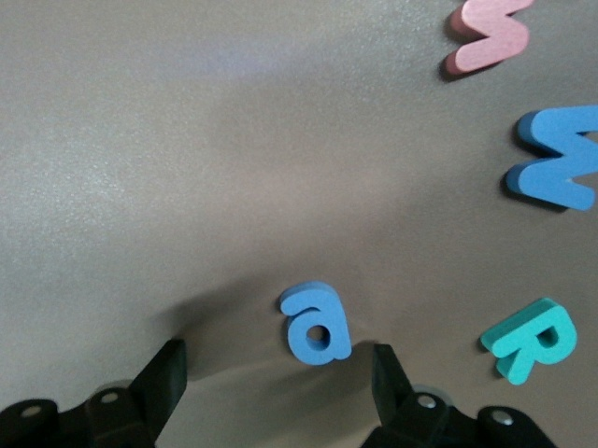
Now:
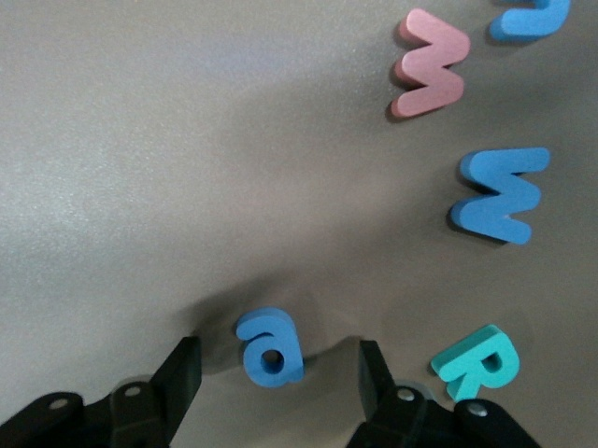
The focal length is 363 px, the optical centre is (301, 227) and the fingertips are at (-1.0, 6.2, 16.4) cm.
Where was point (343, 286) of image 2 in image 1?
[391, 258]
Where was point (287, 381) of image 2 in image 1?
[333, 358]
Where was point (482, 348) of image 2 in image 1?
[537, 322]
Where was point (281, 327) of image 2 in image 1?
[328, 301]
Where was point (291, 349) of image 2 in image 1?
[338, 324]
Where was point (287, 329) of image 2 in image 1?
[334, 303]
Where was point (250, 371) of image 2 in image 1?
[295, 348]
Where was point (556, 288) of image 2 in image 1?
out of view
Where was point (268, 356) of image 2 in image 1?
[314, 332]
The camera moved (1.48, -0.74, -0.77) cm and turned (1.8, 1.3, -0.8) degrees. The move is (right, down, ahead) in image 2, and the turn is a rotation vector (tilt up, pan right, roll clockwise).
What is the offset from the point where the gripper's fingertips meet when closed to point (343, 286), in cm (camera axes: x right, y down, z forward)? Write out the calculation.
Match in image 1: (391, 258)
Lens distortion: small
Without the rotation = (391, 258) rotated by (-1.8, -1.3, 0.8) degrees = (382, 271)
Disparity in x = 382 - 343 = 39 px
Pixels from centre = 382 - 301 = 81 px
Depth = (focal length · move right - pixels from centre · move ahead) / disparity = (363 · 1.48 - 81 · (-0.77)) / 39 = (537.24 - (-62.37)) / 39 = 599.61 / 39 = 15.4 cm
Right of the camera = (x - centre x) · depth / focal length = (343 - 301) · 15.4 / 363 = 1.8 cm
Down from the camera = (y - centre y) · depth / focal length = (286 - 227) · 15.4 / 363 = 2.5 cm
Offset = (right, down, depth) - fingertips = (1.8, 2.5, 15.4) - (-1.0, 6.2, 16.4) = (2.8, -3.7, -1.0) cm
Is that point where the fingertips would close? no
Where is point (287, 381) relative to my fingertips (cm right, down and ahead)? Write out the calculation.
Match in image 1: (333, 358)
Lens distortion: small
Without the rotation = (333, 358) rotated by (-1.8, -1.3, 0.8) degrees = (323, 371)
Disparity in x = 323 - 287 = 36 px
Pixels from centre = 323 - 301 = 22 px
Depth = (focal length · move right - pixels from centre · move ahead) / disparity = (363 · 1.48 - 22 · (-0.77)) / 36 = (537.24 - (-16.94)) / 36 = 554.18 / 36 = 15.4 cm
Right of the camera = (x - centre x) · depth / focal length = (287 - 301) · 15.4 / 363 = -0.6 cm
Down from the camera = (y - centre y) · depth / focal length = (381 - 227) · 15.4 / 363 = 6.5 cm
Offset = (right, down, depth) - fingertips = (-0.6, 6.5, 15.4) - (-1.0, 6.2, 16.4) = (0.4, 0.3, -1.0) cm
Is that point where the fingertips would close? yes
